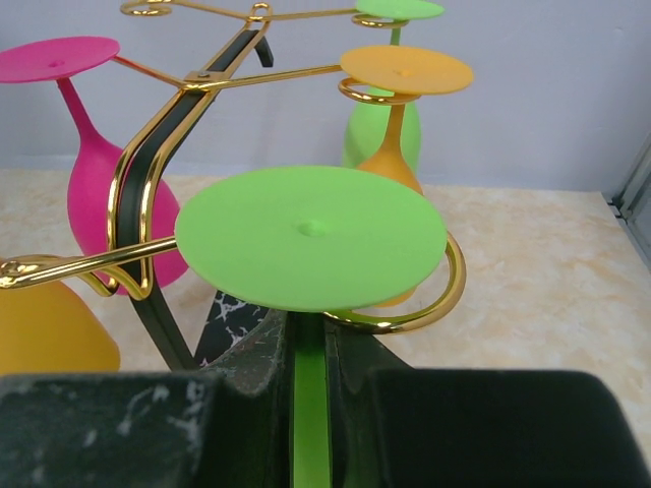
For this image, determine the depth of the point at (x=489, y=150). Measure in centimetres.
It's about 60.2 cm away.
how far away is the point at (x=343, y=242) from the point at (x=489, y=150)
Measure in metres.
That's roughly 0.567 m.
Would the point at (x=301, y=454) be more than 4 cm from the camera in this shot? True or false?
True.
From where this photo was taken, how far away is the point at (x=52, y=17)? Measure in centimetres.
Roughly 55.1 cm from the viewpoint.
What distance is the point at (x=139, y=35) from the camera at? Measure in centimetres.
55.2 cm.
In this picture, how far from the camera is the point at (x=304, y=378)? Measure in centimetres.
Around 9.9 cm.
